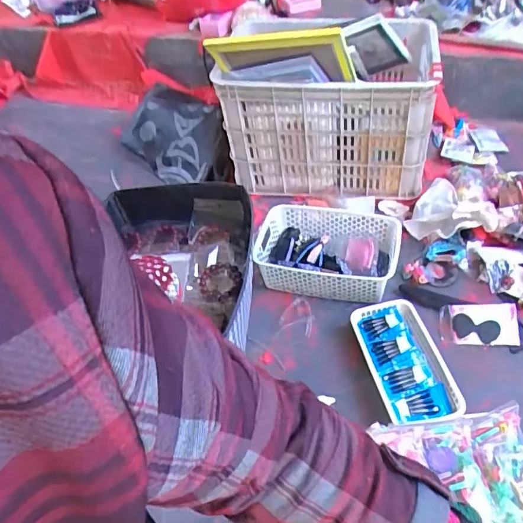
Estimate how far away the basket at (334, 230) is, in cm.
101.3
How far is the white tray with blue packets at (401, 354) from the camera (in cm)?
86.6
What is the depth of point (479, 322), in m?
0.923
